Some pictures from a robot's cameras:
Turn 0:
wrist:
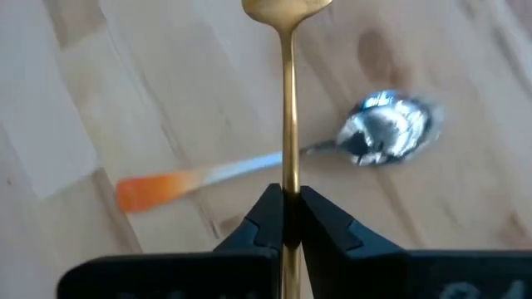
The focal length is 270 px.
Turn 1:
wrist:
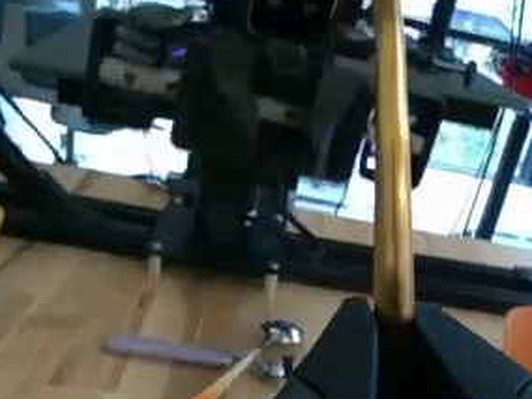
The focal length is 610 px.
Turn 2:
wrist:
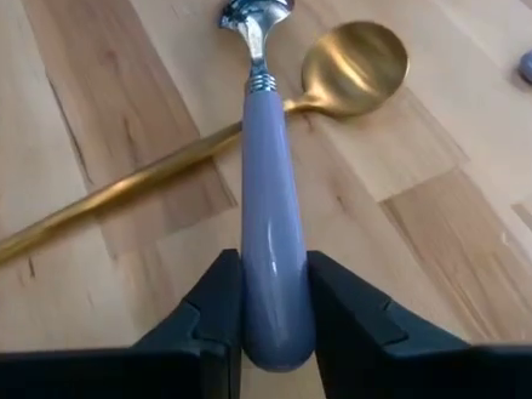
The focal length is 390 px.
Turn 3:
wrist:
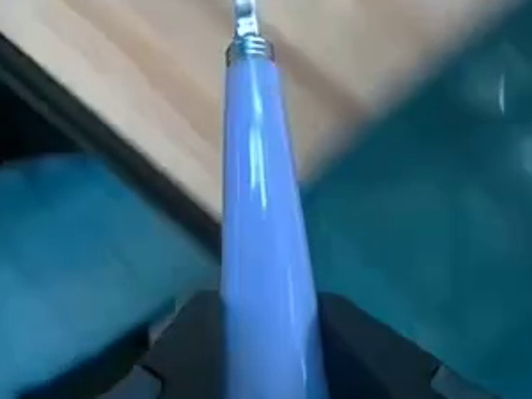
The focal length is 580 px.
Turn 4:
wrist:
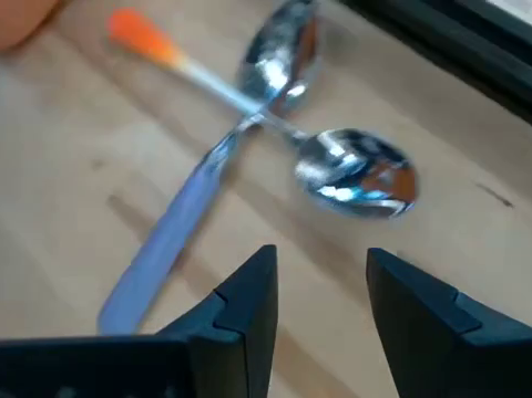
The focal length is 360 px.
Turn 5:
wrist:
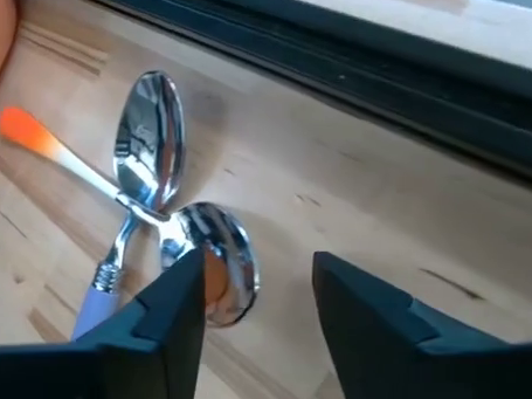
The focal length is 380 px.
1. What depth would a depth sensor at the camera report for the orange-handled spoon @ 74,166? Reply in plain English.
The distance from the camera to the orange-handled spoon @ 74,166 is 16.3 centimetres.
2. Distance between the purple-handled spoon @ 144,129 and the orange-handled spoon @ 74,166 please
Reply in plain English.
The purple-handled spoon @ 144,129 and the orange-handled spoon @ 74,166 sit about 5.1 centimetres from each other.
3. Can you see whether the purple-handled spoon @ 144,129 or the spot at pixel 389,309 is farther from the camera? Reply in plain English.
Measured from the camera, the farther of the purple-handled spoon @ 144,129 and the spot at pixel 389,309 is the purple-handled spoon @ 144,129.
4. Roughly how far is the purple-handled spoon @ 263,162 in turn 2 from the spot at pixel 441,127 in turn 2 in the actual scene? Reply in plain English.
The straight-line distance between the purple-handled spoon @ 263,162 in turn 2 and the spot at pixel 441,127 in turn 2 is 8.6 centimetres.
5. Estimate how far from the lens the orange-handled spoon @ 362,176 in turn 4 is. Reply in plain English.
From the lens, the orange-handled spoon @ 362,176 in turn 4 is about 13.3 centimetres away.
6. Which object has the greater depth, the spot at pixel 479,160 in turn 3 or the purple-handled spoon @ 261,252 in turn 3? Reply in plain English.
Of the two, the spot at pixel 479,160 in turn 3 and the purple-handled spoon @ 261,252 in turn 3, the farther is the spot at pixel 479,160 in turn 3.
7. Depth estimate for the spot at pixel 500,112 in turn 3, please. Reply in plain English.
Looking through the camera, the spot at pixel 500,112 in turn 3 is about 27.0 centimetres away.
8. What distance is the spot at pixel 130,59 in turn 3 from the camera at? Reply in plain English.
Along the camera's viewing axis, the spot at pixel 130,59 in turn 3 is 31.2 centimetres out.
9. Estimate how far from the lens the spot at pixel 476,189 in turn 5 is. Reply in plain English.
The spot at pixel 476,189 in turn 5 sits 10.7 centimetres from the camera.
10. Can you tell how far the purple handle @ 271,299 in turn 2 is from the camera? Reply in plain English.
The camera is separated from the purple handle @ 271,299 in turn 2 by 9.0 centimetres.
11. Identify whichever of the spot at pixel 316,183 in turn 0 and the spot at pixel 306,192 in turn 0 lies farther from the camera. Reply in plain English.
Comparing the spot at pixel 316,183 in turn 0 with the spot at pixel 306,192 in turn 0, the object at greater depth is the spot at pixel 316,183 in turn 0.
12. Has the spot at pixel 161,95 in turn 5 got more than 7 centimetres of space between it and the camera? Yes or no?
Yes.
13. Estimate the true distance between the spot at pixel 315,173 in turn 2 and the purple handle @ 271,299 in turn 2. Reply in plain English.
The vector from the spot at pixel 315,173 in turn 2 to the purple handle @ 271,299 in turn 2 has a length of 6.4 centimetres.
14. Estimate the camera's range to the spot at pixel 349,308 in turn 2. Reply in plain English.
The spot at pixel 349,308 in turn 2 appears at a camera distance of 7.2 centimetres.
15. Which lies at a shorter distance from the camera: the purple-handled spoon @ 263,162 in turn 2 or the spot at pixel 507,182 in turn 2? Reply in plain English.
Of the purple-handled spoon @ 263,162 in turn 2 and the spot at pixel 507,182 in turn 2, nearest the camera position is the purple-handled spoon @ 263,162 in turn 2.
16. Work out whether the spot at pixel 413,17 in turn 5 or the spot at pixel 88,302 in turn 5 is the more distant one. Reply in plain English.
Depth comparison of the spot at pixel 413,17 in turn 5 and the spot at pixel 88,302 in turn 5: the farther is the spot at pixel 88,302 in turn 5.
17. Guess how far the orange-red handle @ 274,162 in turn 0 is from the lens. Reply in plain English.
Seen from the camera, the orange-red handle @ 274,162 in turn 0 lies at a depth of 13.9 centimetres.
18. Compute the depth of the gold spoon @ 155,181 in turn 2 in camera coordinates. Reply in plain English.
The gold spoon @ 155,181 in turn 2 is at a depth of 13.4 centimetres.
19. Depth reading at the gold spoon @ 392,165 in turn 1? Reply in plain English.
The estimated depth of the gold spoon @ 392,165 in turn 1 from the camera is 10.1 centimetres.
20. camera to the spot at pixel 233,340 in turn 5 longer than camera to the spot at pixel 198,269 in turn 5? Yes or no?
Yes.
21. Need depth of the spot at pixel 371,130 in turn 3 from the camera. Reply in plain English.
From the lens, the spot at pixel 371,130 in turn 3 is about 28.8 centimetres away.
